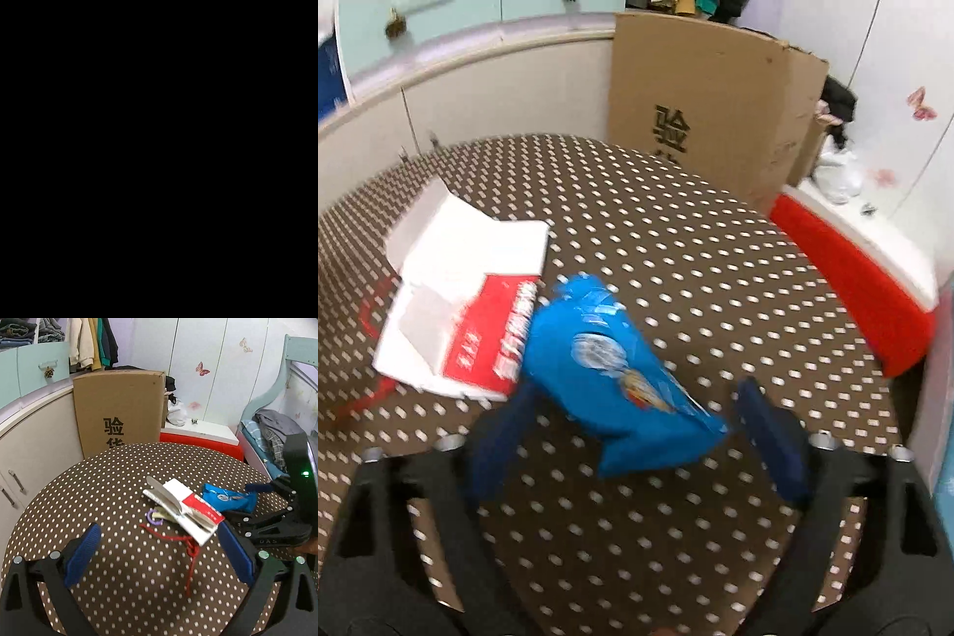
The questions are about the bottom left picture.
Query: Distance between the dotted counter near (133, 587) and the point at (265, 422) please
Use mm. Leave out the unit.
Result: 1430
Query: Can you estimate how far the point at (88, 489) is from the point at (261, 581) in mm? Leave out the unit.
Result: 243
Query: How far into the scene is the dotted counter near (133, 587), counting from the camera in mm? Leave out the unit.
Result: 130
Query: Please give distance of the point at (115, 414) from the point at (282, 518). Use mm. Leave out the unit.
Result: 739
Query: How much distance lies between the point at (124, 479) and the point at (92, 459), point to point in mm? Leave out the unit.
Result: 84
